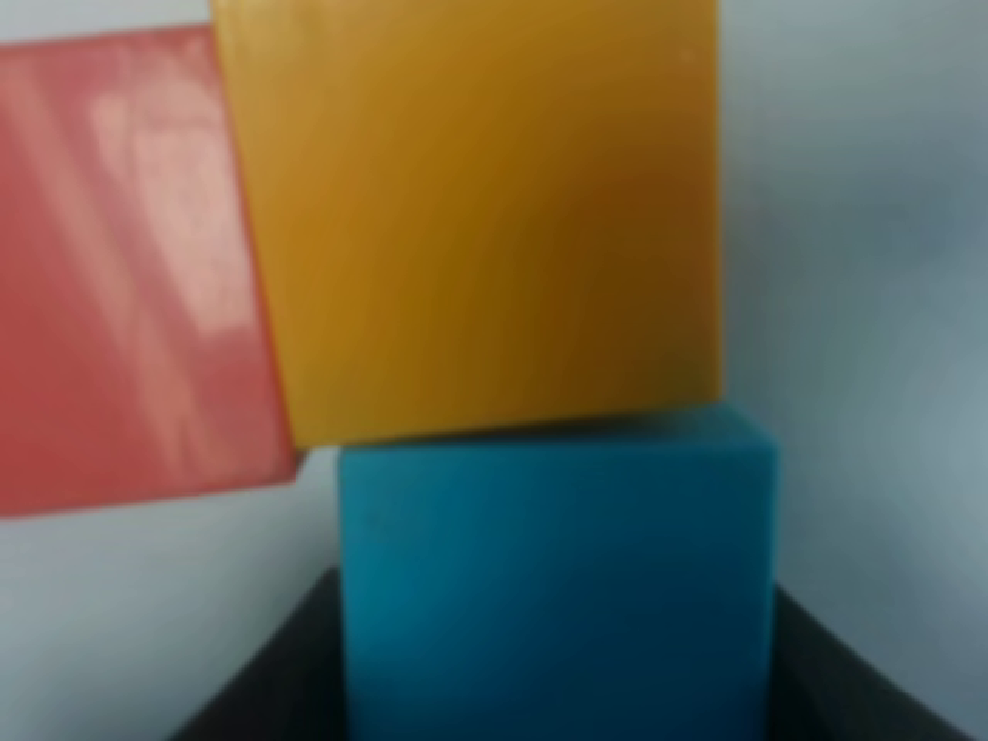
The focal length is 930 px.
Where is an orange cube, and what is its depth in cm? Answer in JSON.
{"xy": [477, 216], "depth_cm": 8.3}
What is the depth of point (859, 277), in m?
0.118
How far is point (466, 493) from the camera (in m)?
0.088
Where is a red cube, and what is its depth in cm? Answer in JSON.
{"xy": [125, 264], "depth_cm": 8.4}
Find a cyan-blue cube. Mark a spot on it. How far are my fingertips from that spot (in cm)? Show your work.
Where the fingertips would meet: at (526, 614), depth ≈ 12.0 cm
Cyan-blue cube: at (558, 588), depth ≈ 9.1 cm
Forward = object depth - fingertip depth = 9.1 - 12.0 = -2.9 cm
Right of the fingertips ≈ 0.2 cm
Down from the fingertips ≈ -1.0 cm
Distance = sqrt(forward^2 + right^2 + down^2) = sqrt((-2.9)^2 + 0.2^2 + (-1.0)^2) = 3.1 cm
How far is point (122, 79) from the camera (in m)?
0.083
